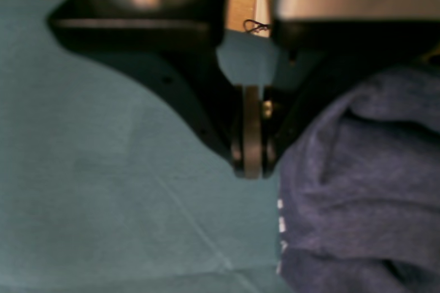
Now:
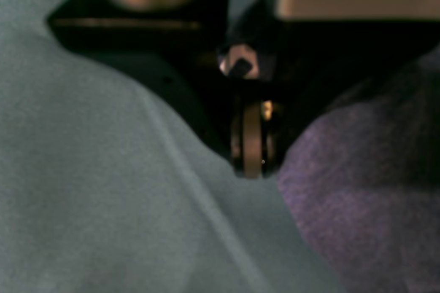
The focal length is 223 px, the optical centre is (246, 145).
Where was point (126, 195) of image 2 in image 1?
out of view
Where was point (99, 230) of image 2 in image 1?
out of view
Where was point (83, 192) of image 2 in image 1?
out of view
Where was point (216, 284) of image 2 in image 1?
out of view
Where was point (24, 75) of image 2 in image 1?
out of view
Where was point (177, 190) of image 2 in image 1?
out of view
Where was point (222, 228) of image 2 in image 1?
out of view
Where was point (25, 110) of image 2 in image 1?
out of view
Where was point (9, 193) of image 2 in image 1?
out of view
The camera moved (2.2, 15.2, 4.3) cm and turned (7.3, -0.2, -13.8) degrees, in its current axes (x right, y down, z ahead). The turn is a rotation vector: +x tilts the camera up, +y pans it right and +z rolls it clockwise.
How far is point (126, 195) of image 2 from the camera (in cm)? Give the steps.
Same point in image 1: out of view, so can't triangulate
Estimated depth ≈ 10.4 cm
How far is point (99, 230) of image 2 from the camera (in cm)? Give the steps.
Same point in image 1: out of view, so can't triangulate
Estimated depth ≈ 10.0 cm
